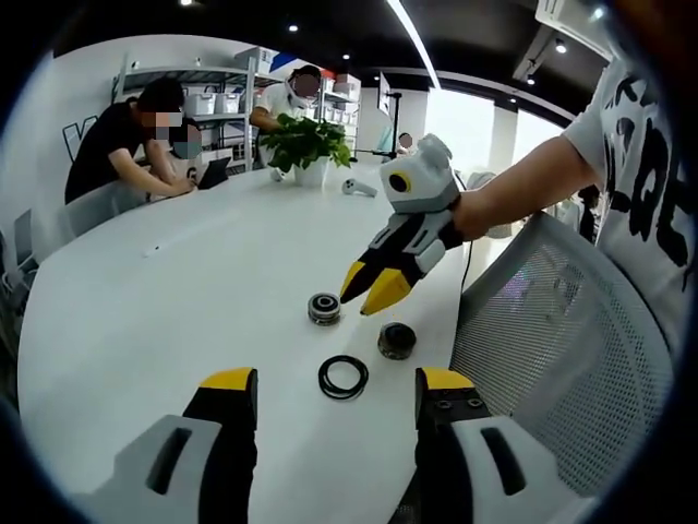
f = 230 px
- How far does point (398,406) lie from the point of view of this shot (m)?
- That's 0.187 m.
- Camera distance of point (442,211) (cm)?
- Depth: 22.0 cm.
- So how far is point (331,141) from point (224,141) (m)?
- About 2.361 m, straight-line.
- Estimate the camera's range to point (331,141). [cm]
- About 75.8 cm from the camera.
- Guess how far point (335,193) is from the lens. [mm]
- Around 801 mm.
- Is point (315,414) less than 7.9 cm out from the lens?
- No
